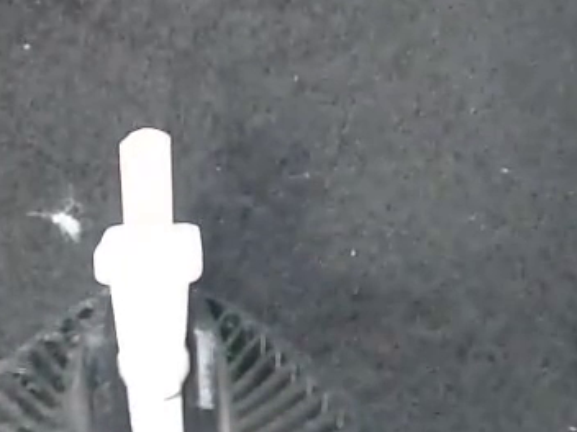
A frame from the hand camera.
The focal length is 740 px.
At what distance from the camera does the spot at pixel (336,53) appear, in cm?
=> 14.0 cm.
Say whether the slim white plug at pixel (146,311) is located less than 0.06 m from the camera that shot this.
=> Nope.
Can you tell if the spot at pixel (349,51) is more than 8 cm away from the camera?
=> Yep.
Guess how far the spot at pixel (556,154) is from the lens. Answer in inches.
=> 5.8 in.
